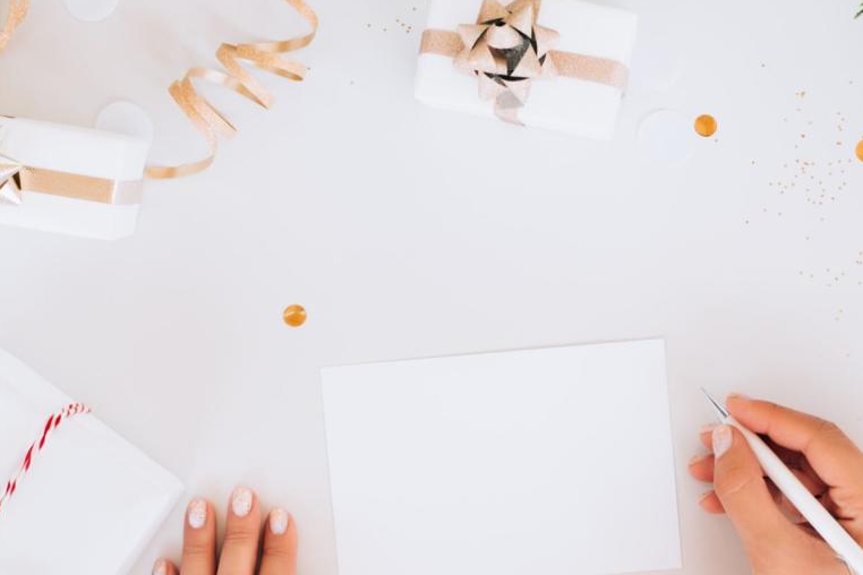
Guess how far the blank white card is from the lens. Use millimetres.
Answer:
roughly 625 millimetres
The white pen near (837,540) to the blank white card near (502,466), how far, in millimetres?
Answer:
roughly 173 millimetres
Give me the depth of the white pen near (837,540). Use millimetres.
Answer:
roughly 579 millimetres
